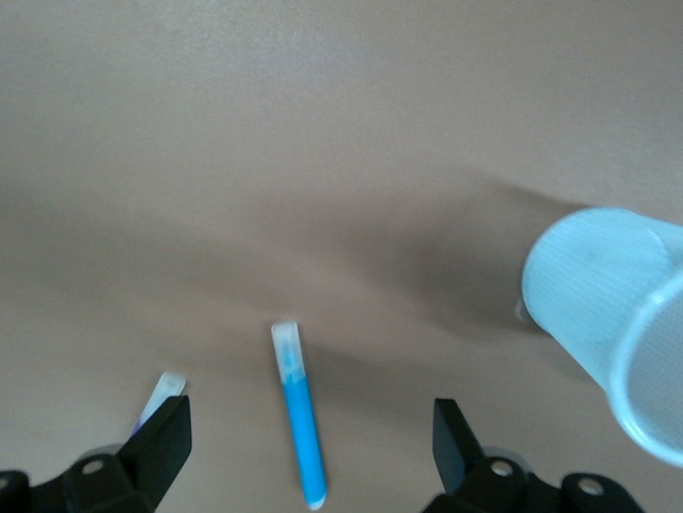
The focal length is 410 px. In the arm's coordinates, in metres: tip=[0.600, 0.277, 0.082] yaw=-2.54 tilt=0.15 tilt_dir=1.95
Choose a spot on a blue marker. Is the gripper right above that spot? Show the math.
Blue marker: pixel (285, 331)
Spot straight below the gripper: (328, 325)
Offset right in the picture: about -0.025 m
Offset up in the picture: about -0.002 m
Picture right, in the arm's axes = (cos(yaw), sin(yaw)) = (cos(-2.54), sin(-2.54)) = (-0.824, -0.566)
Picture up, in the arm's axes = (-sin(yaw), cos(yaw)) = (0.566, -0.824)
Move = offset right * picture right + offset up * picture up = -0.025 * (-0.824, -0.566) + (-0.002) * (0.566, -0.824) = (0.019, 0.016) m
New position = tip + move = (0.600, 0.277) + (0.019, 0.016) = (0.619, 0.293) m
Distance to move = sqrt(0.019^2 + 0.016^2) = 0.025 m
Lined up (within 0.02 m)? 0.025 >= 0.02, so no
